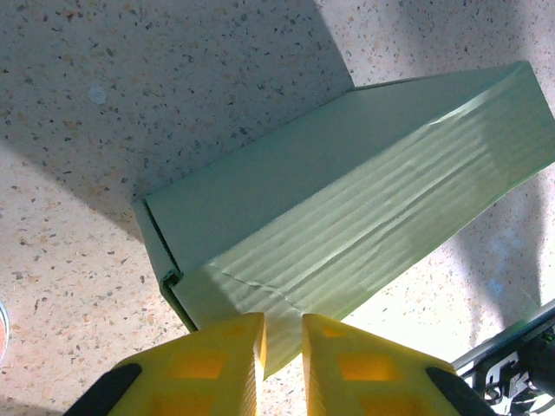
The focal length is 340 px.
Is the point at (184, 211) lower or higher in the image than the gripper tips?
higher
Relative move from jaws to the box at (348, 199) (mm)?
right 19 mm, up 29 mm, forward 23 mm
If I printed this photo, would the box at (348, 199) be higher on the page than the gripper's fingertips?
yes
